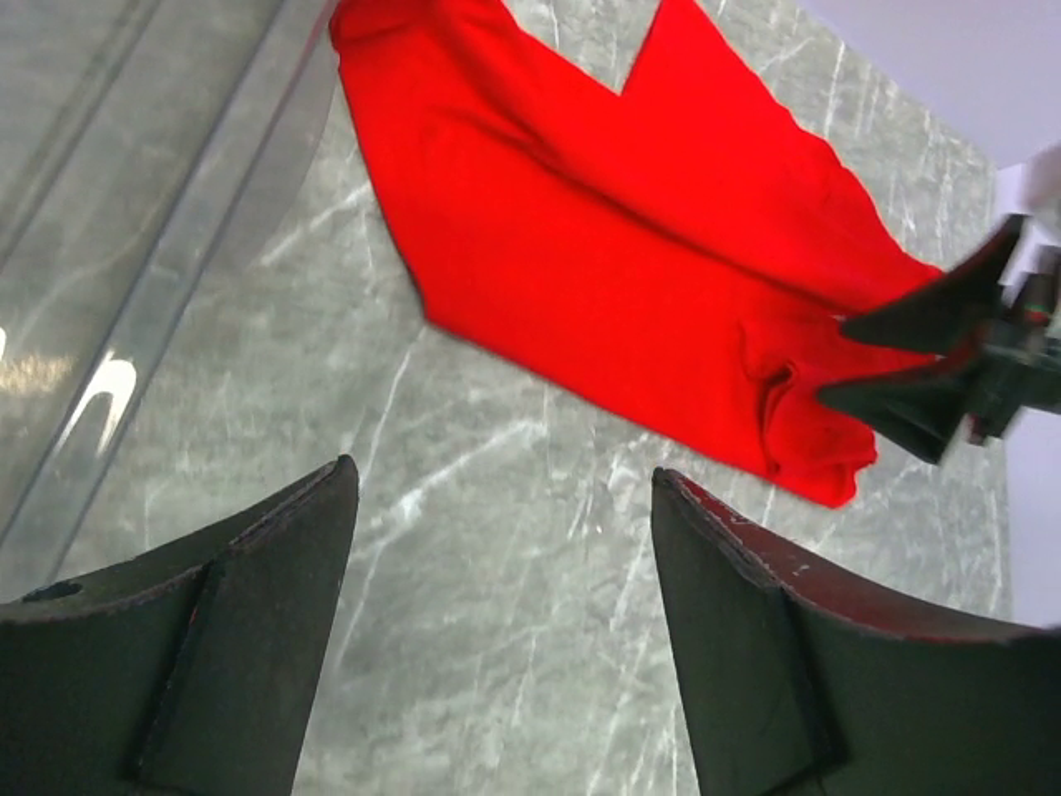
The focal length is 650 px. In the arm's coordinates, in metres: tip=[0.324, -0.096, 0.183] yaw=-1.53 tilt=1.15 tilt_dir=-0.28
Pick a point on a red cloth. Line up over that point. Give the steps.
Red cloth: pixel (657, 244)
Spot straight below the gripper: (293, 489)
Error right in the picture: about 0.215 m
Error up in the picture: about 0.165 m
Picture right, in the arm's axes = (cos(yaw), sin(yaw)) = (cos(-1.53), sin(-1.53)) = (0.041, -0.999)
Picture up, in the arm's axes = (-sin(yaw), cos(yaw)) = (0.999, 0.041)
Move = error right * picture right + error up * picture up = 0.215 * (0.041, -0.999) + 0.165 * (0.999, 0.041) = (0.174, -0.208) m
Goal = tip + move = (0.324, -0.096) + (0.174, -0.208) = (0.498, -0.304) m
Distance to move = sqrt(0.174^2 + (-0.208)^2) = 0.271 m
Lined up before moving (within 0.02 m)? 0.271 >= 0.02, so no
